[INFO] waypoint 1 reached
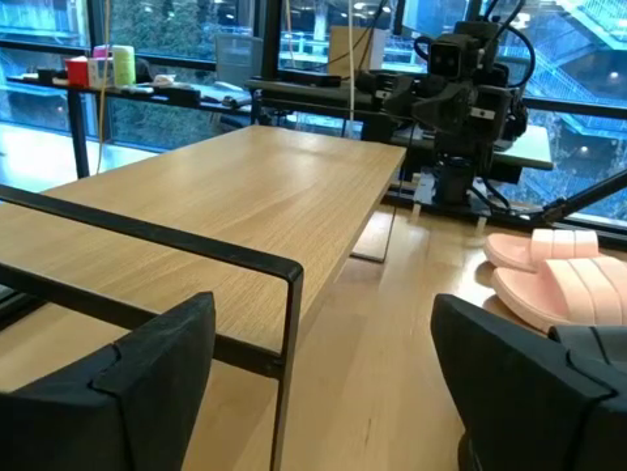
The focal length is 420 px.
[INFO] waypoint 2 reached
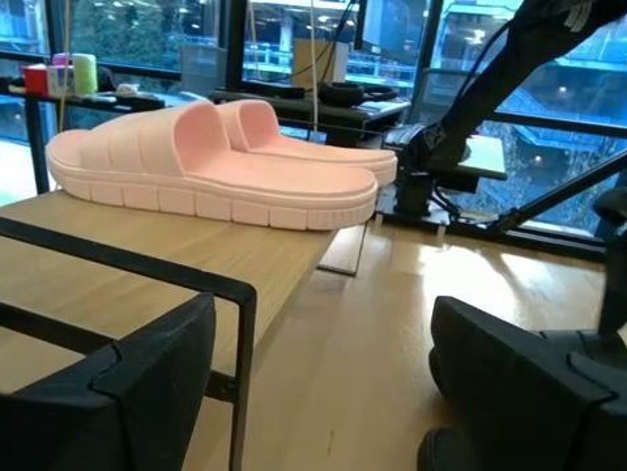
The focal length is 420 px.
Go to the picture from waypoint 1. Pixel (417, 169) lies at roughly 92 centimeters from the camera.
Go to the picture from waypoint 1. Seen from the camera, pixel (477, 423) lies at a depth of 9 centimeters.
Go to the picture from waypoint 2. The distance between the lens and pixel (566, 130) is 304 centimeters.
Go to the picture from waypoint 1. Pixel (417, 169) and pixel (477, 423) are 87 centimeters apart.
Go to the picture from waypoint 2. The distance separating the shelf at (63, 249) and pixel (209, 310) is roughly 9 centimeters.
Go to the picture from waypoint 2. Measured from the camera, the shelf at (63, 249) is 15 centimeters away.
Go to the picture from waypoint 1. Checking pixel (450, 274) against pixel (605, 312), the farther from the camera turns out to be pixel (450, 274).
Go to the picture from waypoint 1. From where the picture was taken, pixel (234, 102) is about 201 centimeters away.
